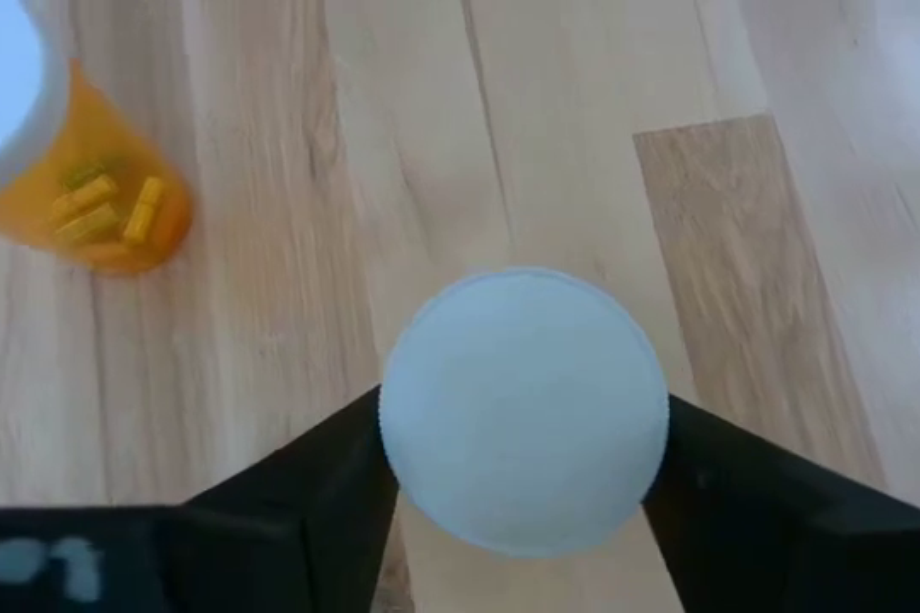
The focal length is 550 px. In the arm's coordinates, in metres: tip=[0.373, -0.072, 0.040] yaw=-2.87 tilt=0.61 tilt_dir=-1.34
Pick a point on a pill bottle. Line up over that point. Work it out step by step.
Pill bottle: pixel (523, 409)
Going straight down, the gripper lands at: (520, 408)
Offset right in the picture ≈ -0.003 m
Offset up in the picture ≈ -0.002 m
Picture right, in the arm's axes = (cos(yaw), sin(yaw)) = (cos(-2.87), sin(-2.87)) = (-0.963, -0.268)
Picture up, in the arm's axes = (-sin(yaw), cos(yaw)) = (0.268, -0.963)
Move = offset right × picture right + offset up × picture up = -0.003 × (-0.963, -0.268) + (-0.002) × (0.268, -0.963) = (0.002, 0.003) m
Target = tip + move = (0.373, -0.072) + (0.002, 0.003) = (0.375, -0.069) m
Distance to move = √(0.002² + 0.003²) = 0.004 m
Lined up before moving (within 0.02 m)? 0.004 < 0.02, so yes
